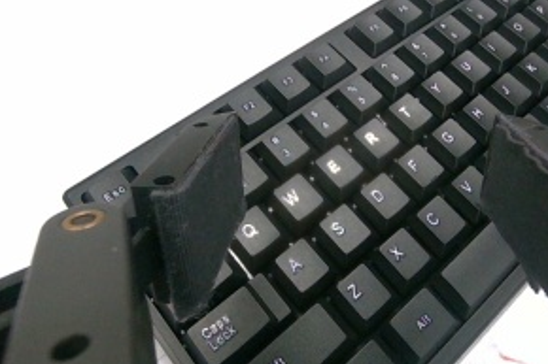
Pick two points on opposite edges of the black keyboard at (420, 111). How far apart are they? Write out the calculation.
Physical size ≈ 13.0 cm
Edge pixels: (359, 13), (524, 279)
Size in the image = sqrt((524 - 359)^2 + (279 - 13)^2) = 313 px
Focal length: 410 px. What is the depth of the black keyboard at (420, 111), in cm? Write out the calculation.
Depth = focal length * physical size / size in the image = 410 * 13.0 / 313 = 17.0 cm
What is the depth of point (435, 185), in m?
0.15
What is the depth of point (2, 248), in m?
0.15
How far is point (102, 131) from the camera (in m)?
0.17
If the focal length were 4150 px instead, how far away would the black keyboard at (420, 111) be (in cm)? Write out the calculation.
Depth = focal length * physical size / size in the image = 4150 * 13.0 / 313 = 172.4 cm
